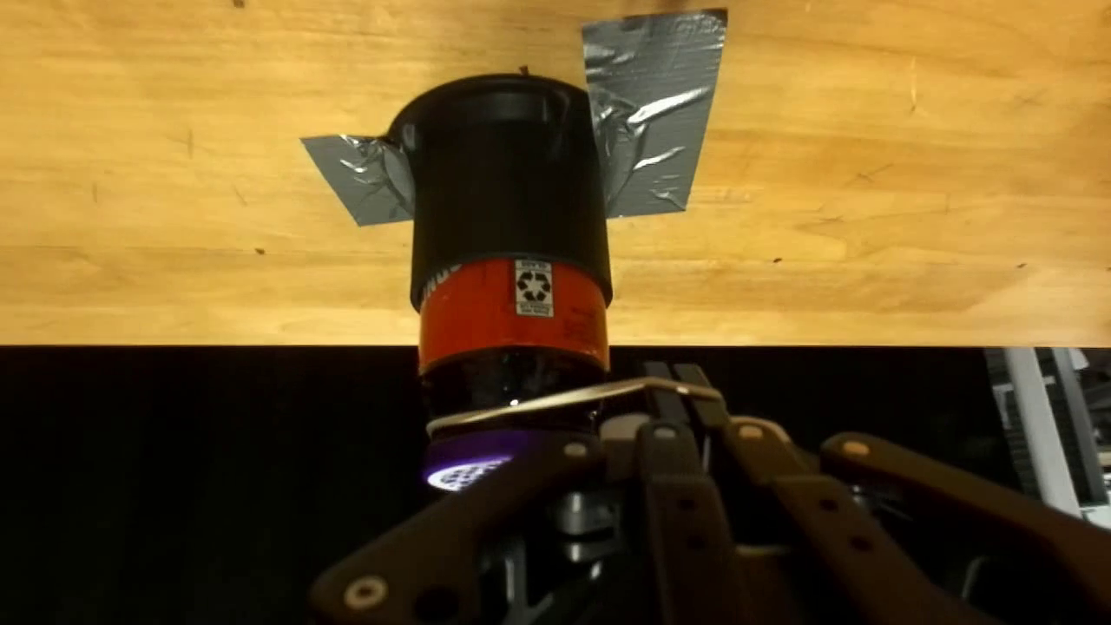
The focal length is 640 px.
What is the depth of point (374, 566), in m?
0.09
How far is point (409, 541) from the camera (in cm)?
9.5
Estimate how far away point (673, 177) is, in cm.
30.2
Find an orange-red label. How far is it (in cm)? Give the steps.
Position in the image: (503, 302)
Opposite edges: (421, 316), (604, 313)
Apparent span = √((604 − 421)² + (316 − 313)²) = 183 px
Actual span ≈ 6.6 cm
Distance from the camera = focal length × actual span ÷ apparent span = 640 × 6.6 ÷ 183 = 23.1 cm
